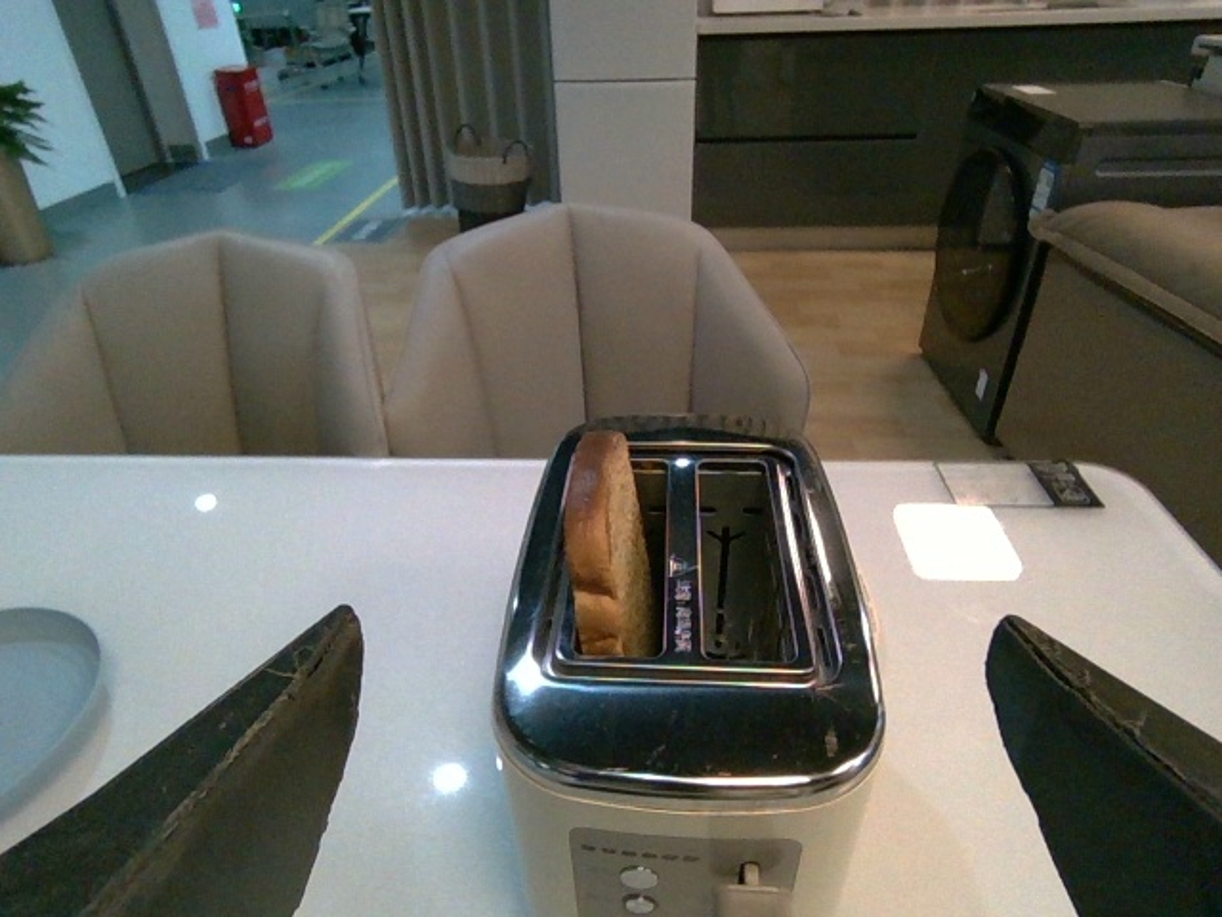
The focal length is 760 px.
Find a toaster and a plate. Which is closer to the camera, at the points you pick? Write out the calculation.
Toaster: pixel (684, 782), depth ≈ 25.6 cm
Plate: pixel (48, 648), depth ≈ 55.6 cm
Depths: 25.6 < 55.6
Closer: toaster
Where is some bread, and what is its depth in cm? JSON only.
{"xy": [604, 533], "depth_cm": 31.3}
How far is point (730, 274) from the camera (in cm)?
92.7
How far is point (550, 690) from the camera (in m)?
0.29
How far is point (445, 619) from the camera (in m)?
0.59
